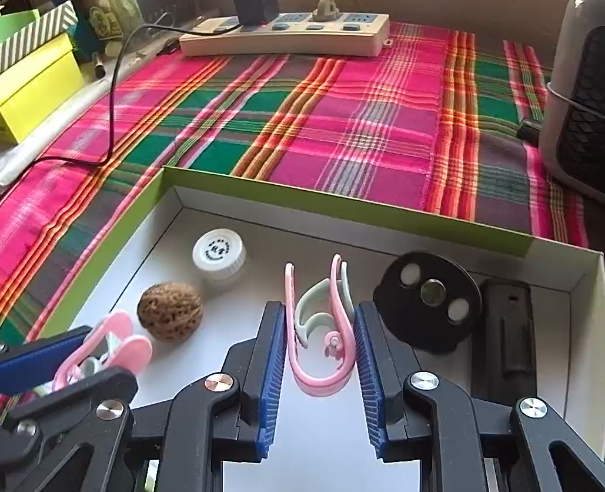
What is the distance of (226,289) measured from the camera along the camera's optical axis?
0.601 ft

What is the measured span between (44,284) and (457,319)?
0.26 metres

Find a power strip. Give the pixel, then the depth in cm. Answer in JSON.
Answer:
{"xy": [286, 36], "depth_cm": 33.9}

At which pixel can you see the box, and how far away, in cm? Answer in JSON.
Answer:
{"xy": [348, 203], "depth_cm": 16.5}

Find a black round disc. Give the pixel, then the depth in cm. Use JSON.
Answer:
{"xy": [428, 298], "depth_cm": 14.0}

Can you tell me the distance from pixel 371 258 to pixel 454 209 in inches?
2.37

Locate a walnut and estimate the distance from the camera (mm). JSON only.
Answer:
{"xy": [170, 312], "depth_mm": 153}

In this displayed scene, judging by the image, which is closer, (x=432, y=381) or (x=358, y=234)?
(x=432, y=381)

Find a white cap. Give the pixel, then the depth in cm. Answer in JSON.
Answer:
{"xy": [218, 253], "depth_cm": 17.5}

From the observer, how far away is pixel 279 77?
0.32 m

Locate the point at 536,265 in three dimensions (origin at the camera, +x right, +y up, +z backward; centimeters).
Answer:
(10.9, -1.1, -14.5)

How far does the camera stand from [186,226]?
214 mm

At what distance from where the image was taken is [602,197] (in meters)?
0.17

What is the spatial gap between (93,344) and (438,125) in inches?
10.00

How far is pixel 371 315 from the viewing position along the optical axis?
4.28 inches

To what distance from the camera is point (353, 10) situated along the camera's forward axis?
0.40 meters

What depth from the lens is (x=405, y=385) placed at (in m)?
0.08

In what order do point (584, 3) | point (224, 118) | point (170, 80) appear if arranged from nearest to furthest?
1. point (584, 3)
2. point (224, 118)
3. point (170, 80)

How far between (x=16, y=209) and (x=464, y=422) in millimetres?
377

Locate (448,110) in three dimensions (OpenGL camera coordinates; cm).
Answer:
(11.5, 10.6, -25.5)

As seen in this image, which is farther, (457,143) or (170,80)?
(170,80)

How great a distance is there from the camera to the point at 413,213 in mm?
154
